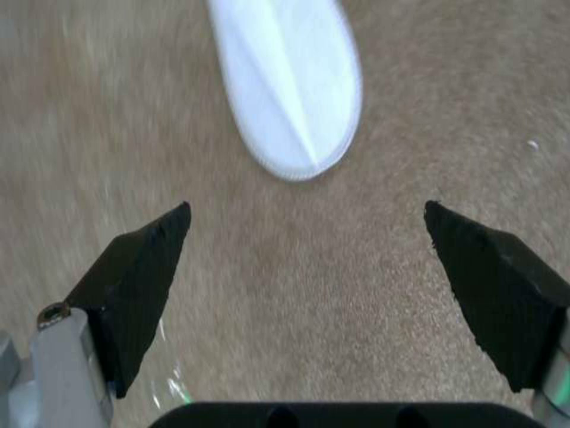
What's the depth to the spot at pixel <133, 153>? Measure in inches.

10.2 inches

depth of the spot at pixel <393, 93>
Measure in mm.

243 millimeters

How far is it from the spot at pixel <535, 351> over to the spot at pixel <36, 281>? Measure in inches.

13.7 inches

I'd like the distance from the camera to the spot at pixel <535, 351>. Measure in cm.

7.3 centimeters

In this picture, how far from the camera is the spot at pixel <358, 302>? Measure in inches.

9.6 inches

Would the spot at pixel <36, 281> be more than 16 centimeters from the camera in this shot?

Yes

